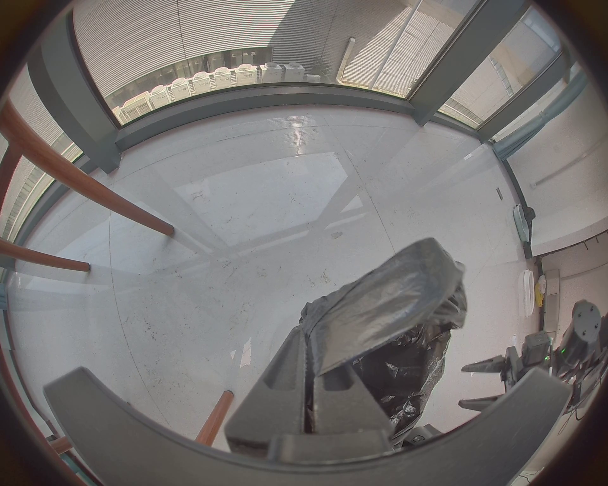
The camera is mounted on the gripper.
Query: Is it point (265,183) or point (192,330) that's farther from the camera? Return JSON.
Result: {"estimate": "point (265,183)"}
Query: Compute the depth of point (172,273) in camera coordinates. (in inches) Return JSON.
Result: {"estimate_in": 13}
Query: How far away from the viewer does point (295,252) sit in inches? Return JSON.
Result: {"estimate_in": 16}
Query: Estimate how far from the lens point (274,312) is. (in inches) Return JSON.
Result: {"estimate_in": 14}
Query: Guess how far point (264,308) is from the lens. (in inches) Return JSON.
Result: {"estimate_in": 14}
